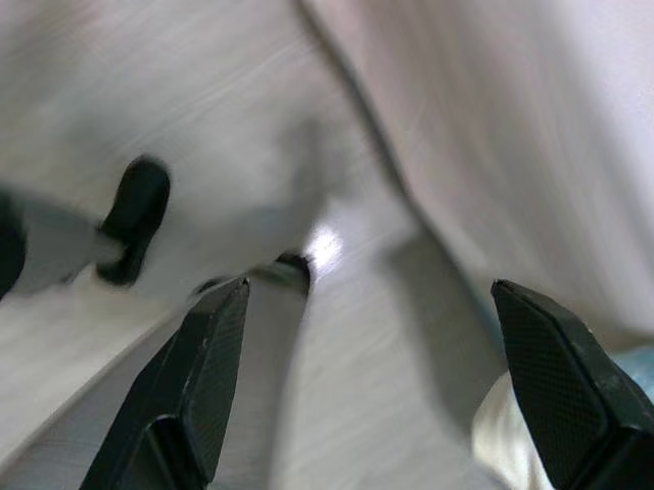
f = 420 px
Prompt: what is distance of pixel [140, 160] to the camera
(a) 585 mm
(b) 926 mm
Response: a

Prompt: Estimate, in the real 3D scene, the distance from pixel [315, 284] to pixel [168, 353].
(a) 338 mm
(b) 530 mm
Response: b

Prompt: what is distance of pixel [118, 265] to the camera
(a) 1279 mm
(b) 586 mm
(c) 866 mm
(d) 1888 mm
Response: b

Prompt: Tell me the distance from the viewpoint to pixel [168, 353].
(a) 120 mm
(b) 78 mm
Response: b

